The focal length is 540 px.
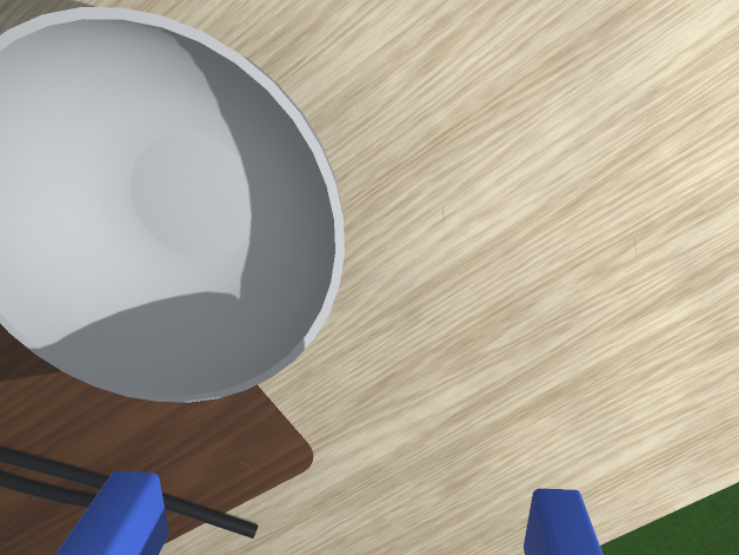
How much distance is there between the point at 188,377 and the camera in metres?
0.211

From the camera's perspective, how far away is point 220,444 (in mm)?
273

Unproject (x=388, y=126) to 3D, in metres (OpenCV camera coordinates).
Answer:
(0.008, -0.058, 0.208)

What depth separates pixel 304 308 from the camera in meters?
0.205

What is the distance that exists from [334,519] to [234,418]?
78 mm

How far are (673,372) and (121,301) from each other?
0.242m

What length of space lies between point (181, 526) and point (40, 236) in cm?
17.2

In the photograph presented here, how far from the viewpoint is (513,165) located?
0.210 meters

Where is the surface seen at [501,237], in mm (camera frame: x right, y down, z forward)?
(55, -17, 221)

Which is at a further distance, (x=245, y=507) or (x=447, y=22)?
(x=245, y=507)

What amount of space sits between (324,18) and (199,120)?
0.196ft

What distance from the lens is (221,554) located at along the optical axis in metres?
0.303

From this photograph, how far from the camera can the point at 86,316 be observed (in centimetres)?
21.7

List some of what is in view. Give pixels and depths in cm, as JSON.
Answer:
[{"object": "bowl", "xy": [138, 204], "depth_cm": 22.3}]

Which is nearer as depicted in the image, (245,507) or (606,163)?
(606,163)

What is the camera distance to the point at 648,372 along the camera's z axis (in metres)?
0.240

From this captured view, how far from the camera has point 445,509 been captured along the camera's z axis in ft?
0.918
